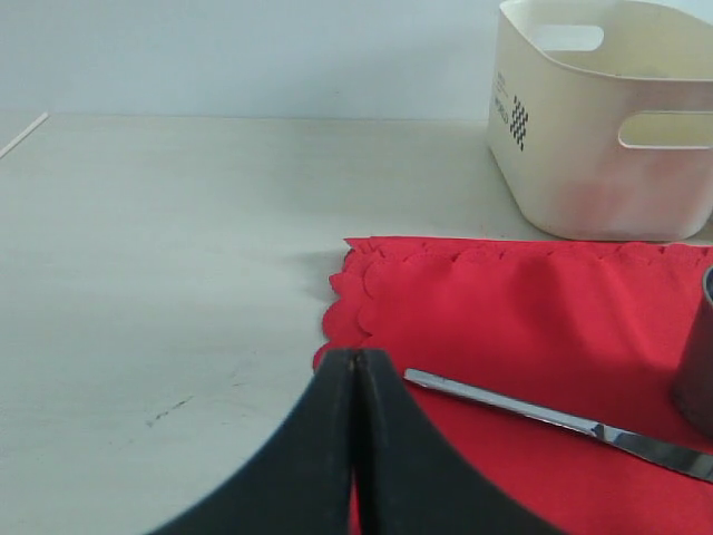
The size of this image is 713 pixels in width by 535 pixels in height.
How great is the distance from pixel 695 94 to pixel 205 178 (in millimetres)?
422

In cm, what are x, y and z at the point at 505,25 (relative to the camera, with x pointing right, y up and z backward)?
(13.4, 19.4, -49.2)

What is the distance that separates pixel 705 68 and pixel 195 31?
52.2cm

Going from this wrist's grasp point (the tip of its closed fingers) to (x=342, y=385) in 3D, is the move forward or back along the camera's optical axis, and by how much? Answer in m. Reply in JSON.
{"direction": "back", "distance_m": 0.023}

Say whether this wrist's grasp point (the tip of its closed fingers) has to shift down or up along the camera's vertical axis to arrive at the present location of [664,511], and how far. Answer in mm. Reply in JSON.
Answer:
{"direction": "down", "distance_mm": 96}

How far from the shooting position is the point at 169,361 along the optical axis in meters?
0.354

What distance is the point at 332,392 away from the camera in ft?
0.309

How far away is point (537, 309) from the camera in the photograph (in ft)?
1.263

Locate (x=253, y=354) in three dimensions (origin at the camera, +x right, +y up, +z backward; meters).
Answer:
(-0.066, -0.073, -0.358)

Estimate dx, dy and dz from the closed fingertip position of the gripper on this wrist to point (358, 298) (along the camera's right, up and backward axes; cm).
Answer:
(0.1, -0.8, -27.6)

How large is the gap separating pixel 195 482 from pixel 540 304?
0.822 ft

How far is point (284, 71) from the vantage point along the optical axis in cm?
65.2

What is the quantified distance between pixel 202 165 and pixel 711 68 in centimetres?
48.8

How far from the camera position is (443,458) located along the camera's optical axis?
0.076 meters

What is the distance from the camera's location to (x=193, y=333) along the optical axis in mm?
375

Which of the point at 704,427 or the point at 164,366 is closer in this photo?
the point at 704,427

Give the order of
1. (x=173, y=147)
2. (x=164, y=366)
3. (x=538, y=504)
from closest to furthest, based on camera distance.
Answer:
(x=538, y=504), (x=164, y=366), (x=173, y=147)

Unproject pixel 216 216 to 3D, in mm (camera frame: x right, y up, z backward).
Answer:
(-124, 23, -495)

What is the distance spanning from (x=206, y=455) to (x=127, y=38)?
20.60 inches

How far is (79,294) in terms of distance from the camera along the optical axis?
16.06 inches

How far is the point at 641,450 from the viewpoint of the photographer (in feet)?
0.937

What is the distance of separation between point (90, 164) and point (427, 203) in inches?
13.92

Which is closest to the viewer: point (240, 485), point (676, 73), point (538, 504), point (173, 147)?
point (240, 485)

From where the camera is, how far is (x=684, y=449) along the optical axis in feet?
0.935

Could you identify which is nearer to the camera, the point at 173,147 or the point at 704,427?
the point at 704,427

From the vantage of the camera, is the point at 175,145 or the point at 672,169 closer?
the point at 672,169

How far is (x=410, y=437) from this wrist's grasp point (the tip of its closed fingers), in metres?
0.039
